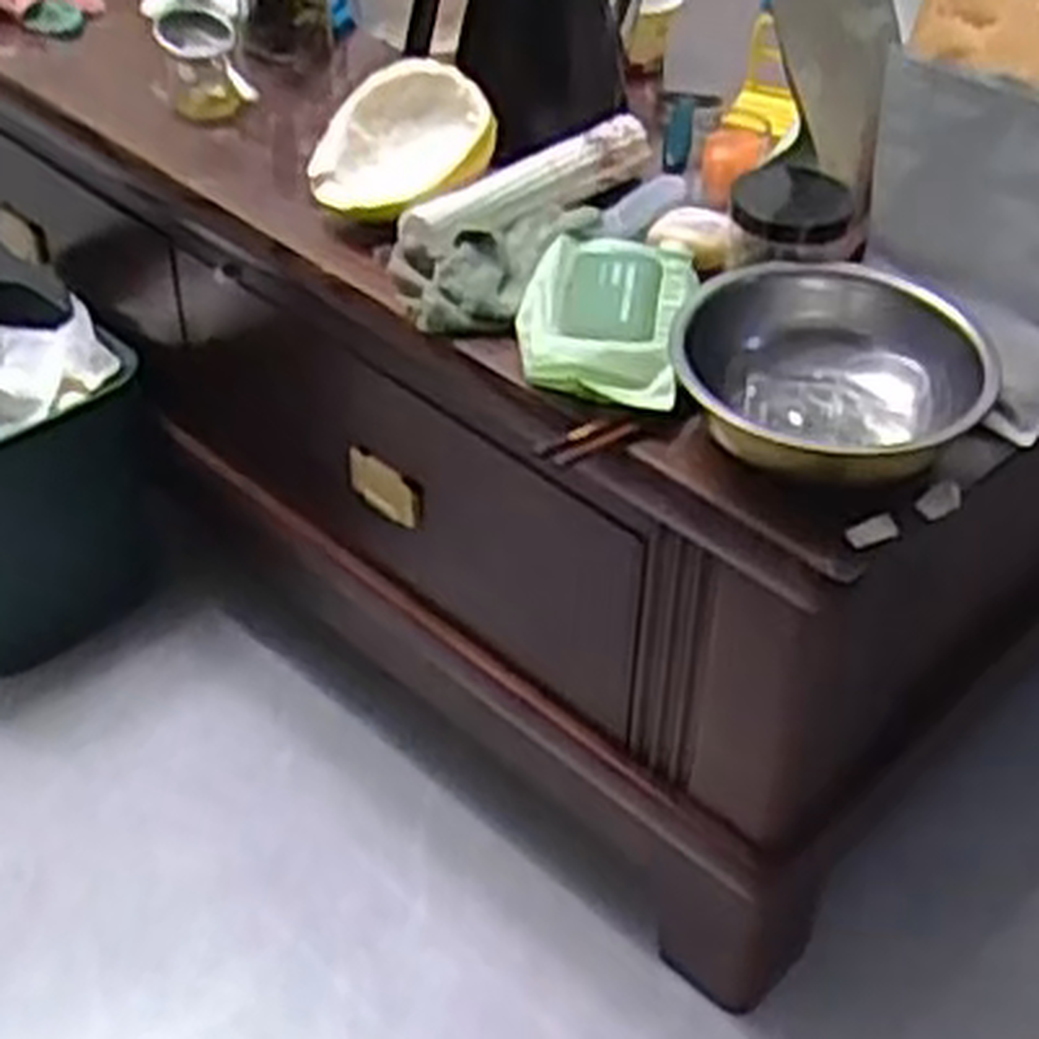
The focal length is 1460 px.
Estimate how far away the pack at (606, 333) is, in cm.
98.6
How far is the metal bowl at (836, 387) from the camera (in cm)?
91.8
